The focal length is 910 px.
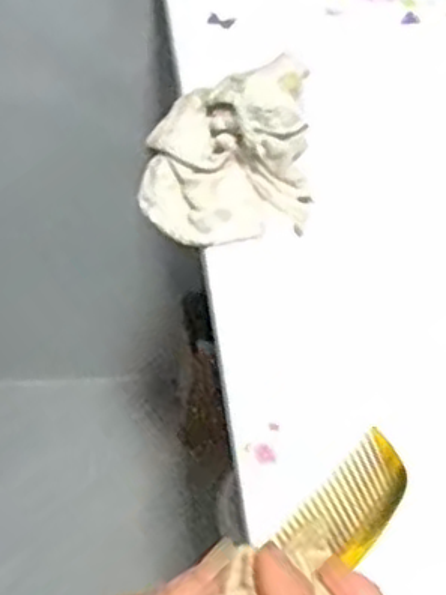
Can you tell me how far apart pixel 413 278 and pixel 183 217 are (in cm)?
23.3

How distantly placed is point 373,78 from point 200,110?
0.734ft

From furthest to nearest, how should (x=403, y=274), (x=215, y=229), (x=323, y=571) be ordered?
(x=403, y=274)
(x=215, y=229)
(x=323, y=571)

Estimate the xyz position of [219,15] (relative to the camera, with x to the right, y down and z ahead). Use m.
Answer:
(-0.002, -0.243, 0.784)

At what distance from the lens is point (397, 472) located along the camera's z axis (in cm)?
37.4

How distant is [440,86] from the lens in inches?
32.61

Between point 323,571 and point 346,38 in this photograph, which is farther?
point 346,38

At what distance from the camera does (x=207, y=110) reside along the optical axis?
0.655 metres

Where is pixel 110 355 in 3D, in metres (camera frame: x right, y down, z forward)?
(-0.175, 0.090, 1.423)

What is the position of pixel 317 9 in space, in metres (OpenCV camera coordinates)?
(0.083, -0.253, 0.797)

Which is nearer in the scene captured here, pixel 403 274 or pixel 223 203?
pixel 223 203

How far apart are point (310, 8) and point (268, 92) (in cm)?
18.2

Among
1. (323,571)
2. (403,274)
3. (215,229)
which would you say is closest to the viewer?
(323,571)

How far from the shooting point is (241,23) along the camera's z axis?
78.2 centimetres

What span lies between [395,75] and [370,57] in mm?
30

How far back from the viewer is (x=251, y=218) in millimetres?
641

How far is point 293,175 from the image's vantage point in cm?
64.3

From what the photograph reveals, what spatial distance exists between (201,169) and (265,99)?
0.068 meters

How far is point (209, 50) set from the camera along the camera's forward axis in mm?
774

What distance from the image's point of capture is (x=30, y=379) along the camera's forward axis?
4.677 ft

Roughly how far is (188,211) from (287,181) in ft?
0.240

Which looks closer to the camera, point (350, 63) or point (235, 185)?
point (235, 185)

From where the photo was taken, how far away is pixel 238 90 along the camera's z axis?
64.2cm
